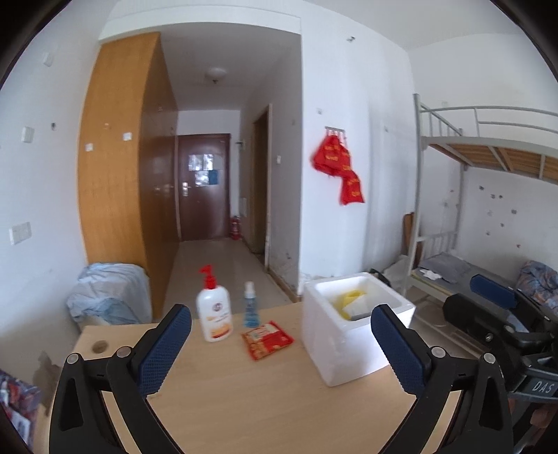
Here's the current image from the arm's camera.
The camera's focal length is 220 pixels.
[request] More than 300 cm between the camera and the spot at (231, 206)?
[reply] yes
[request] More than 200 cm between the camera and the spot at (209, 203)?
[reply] yes
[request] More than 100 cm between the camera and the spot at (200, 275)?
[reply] yes
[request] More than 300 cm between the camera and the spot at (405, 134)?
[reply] no
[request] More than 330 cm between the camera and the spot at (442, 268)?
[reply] no
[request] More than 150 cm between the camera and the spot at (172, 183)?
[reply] yes
